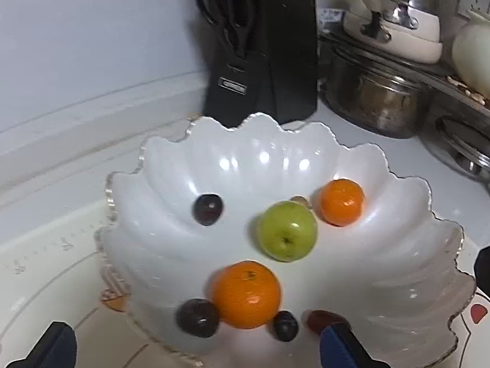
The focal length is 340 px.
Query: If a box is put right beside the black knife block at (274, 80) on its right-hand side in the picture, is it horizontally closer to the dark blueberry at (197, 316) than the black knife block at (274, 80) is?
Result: No.
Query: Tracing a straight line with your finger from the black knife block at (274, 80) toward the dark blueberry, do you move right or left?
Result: Left.
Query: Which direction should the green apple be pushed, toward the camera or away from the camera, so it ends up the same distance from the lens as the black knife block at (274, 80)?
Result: Away from the camera.
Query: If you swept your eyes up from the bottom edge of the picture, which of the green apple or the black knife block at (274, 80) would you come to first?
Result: The green apple.
